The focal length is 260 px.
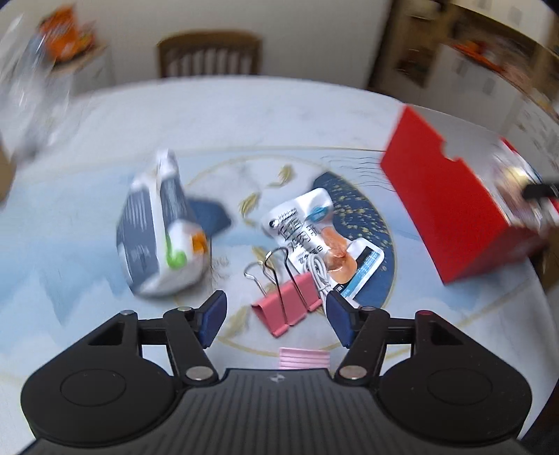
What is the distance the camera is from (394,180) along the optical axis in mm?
334

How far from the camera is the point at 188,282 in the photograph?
0.20 m

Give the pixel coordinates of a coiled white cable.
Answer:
(320,276)

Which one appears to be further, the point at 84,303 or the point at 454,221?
the point at 454,221

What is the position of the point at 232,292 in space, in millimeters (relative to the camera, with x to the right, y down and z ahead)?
(-38, 51, 219)

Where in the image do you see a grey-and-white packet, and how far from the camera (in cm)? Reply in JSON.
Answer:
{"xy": [157, 238], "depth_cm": 19.0}

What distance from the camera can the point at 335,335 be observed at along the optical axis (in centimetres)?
20.6

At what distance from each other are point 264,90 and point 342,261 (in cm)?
41.3

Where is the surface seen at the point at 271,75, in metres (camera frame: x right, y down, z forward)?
(-0.023, -0.762, 1.099)

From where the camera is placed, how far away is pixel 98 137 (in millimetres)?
339

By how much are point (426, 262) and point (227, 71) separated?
1149mm

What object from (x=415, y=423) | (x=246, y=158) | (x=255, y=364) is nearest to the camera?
(x=415, y=423)

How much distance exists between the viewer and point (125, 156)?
0.31 m

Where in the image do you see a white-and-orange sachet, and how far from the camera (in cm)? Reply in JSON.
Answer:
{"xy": [314, 228], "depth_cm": 24.7}

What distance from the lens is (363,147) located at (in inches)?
15.55

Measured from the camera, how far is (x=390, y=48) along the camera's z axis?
89.51 inches

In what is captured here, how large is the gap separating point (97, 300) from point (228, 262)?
132 mm

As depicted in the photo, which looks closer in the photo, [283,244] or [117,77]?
[283,244]

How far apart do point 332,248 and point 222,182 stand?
0.497 feet

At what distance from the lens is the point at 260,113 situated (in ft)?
1.37

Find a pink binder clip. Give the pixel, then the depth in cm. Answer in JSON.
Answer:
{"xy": [287, 308], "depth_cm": 20.2}
